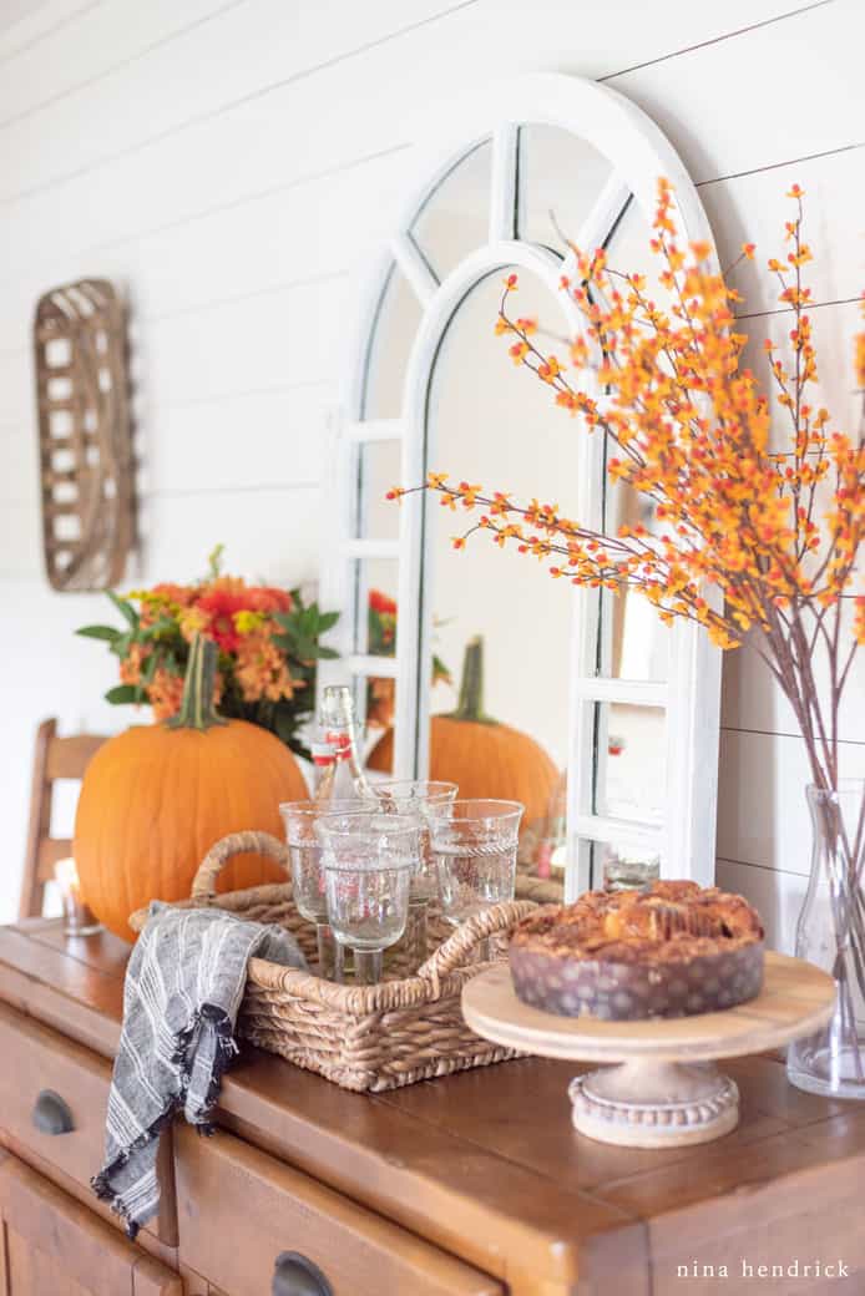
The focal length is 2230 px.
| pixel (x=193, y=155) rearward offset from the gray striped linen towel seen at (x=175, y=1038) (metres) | 0.86 |
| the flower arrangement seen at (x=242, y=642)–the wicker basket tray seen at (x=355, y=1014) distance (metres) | 0.73 |
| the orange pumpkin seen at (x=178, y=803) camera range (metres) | 2.40 |
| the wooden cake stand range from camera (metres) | 1.71 |
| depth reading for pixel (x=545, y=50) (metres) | 2.30 |
